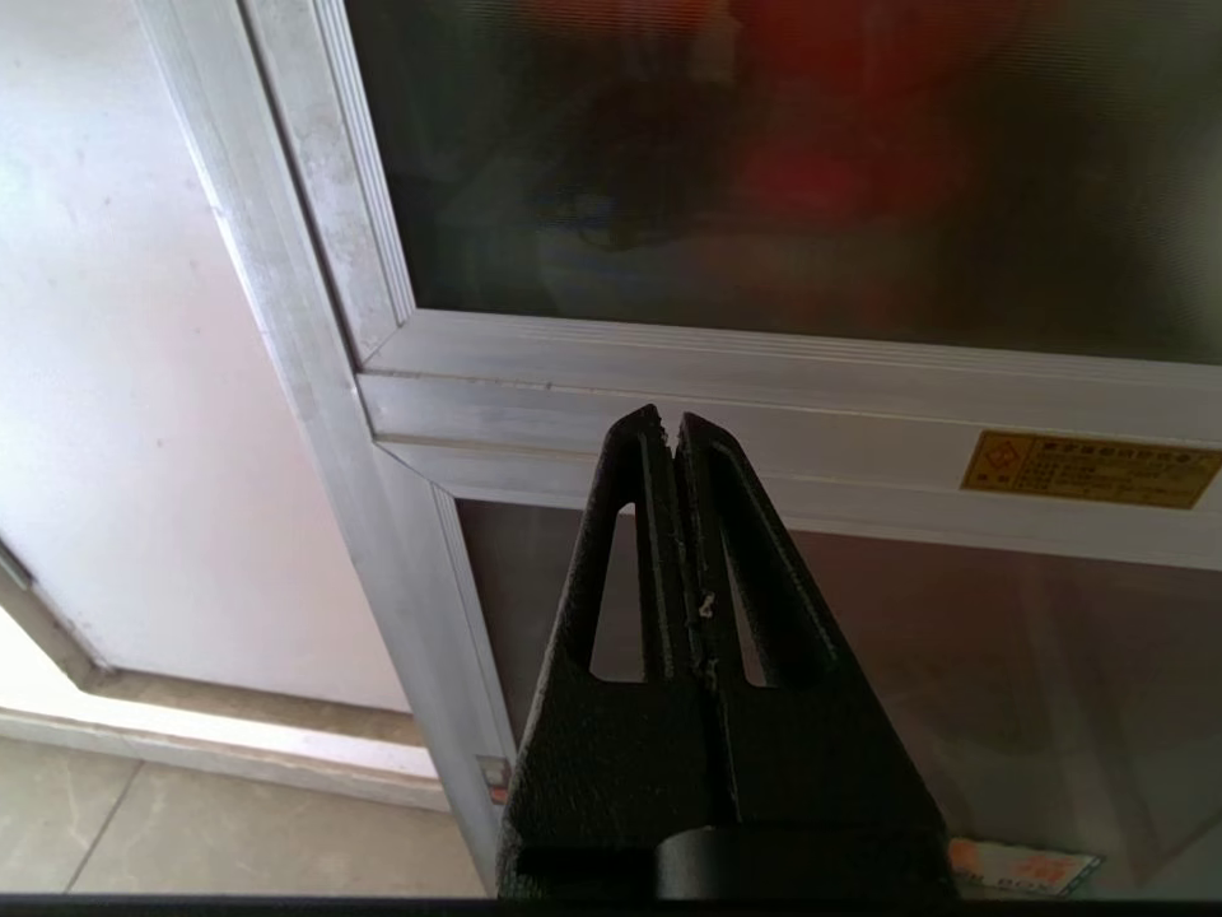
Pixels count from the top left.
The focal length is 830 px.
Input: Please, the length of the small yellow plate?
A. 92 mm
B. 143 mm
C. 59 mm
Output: A
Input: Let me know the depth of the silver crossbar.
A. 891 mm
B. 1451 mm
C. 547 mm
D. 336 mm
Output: D
